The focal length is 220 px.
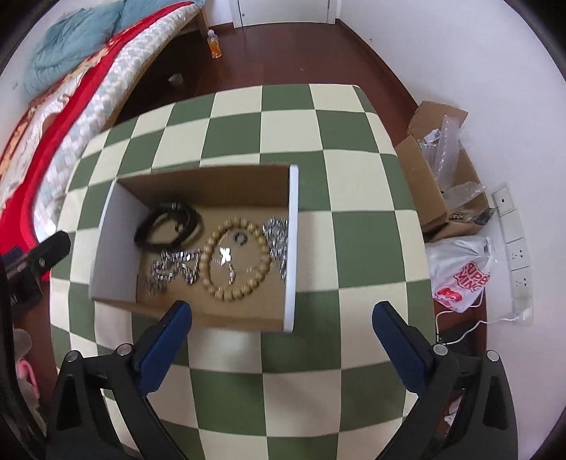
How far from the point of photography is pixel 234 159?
0.815 ft

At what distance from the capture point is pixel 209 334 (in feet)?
0.64

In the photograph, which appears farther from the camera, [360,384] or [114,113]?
[114,113]

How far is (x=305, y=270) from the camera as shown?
0.687 feet

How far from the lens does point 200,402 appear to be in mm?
172

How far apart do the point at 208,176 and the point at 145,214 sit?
111 millimetres

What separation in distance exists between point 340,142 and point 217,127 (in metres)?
0.17

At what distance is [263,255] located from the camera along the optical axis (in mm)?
208

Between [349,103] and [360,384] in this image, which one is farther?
[349,103]

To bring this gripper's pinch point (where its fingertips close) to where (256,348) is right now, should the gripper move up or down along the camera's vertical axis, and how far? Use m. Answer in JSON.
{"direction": "down", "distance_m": 0.067}

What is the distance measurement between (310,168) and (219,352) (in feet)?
0.72

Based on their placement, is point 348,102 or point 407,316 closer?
point 407,316

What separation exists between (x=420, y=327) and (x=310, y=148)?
24.3cm

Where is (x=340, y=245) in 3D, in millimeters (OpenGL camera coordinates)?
(60, -5, -215)

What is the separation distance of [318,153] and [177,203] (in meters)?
0.17

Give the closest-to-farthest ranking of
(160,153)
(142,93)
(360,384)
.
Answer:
1. (360,384)
2. (160,153)
3. (142,93)

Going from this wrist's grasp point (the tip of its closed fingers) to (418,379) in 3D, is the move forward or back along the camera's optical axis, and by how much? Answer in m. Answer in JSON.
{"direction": "back", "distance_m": 0.071}

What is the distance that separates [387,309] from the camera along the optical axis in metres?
0.10

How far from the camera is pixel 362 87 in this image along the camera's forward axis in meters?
0.91

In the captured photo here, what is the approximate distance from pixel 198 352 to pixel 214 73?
4.643 ft

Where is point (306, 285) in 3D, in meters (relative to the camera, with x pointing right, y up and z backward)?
(0.024, -0.043, -0.205)

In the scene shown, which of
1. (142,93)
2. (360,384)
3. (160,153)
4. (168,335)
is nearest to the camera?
(168,335)

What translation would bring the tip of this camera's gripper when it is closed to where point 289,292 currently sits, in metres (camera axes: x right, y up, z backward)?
(0.004, 0.004, -0.004)

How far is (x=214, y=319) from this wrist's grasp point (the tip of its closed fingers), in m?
0.08

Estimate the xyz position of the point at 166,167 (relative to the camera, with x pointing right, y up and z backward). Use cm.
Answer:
(-15.3, 9.7, -25.1)

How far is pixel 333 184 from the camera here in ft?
0.77

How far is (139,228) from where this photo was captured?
8.17 inches
